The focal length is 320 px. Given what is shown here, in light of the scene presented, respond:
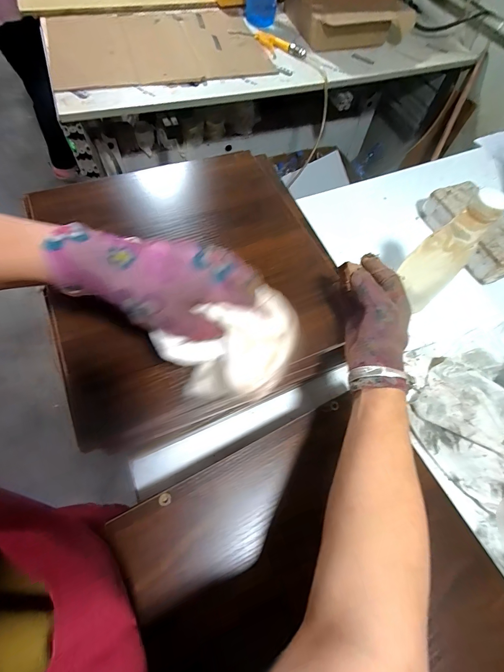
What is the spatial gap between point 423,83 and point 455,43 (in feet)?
0.46

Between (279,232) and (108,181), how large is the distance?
273mm

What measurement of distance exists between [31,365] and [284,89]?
144.9cm

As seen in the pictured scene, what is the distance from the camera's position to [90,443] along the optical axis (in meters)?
0.32

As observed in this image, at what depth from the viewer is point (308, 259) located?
43.4 cm

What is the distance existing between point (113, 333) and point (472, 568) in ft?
1.51

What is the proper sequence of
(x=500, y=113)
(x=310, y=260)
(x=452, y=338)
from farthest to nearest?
1. (x=500, y=113)
2. (x=452, y=338)
3. (x=310, y=260)

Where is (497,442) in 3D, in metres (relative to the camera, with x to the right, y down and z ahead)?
(0.347, 0.150, 0.454)

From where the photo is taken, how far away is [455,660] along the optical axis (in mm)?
308

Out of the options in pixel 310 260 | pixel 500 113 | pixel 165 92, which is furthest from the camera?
pixel 500 113

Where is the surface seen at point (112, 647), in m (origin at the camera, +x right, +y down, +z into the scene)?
(-0.088, 0.195, 0.210)

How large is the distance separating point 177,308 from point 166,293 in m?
0.01

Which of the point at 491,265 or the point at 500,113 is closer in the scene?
the point at 491,265

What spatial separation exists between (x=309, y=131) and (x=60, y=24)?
3.278ft

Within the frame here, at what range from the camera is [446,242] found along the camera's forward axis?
1.449 feet

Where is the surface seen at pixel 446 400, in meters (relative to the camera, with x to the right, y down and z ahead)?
(0.293, 0.096, 0.483)

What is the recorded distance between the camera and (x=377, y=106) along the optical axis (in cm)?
141.4

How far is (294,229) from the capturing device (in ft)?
1.50

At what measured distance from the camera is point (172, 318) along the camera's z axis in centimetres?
24.7

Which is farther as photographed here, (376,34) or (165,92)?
(376,34)

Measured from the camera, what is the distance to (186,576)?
12.52 inches

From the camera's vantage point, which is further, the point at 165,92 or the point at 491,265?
the point at 165,92

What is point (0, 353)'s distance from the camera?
4.676 feet
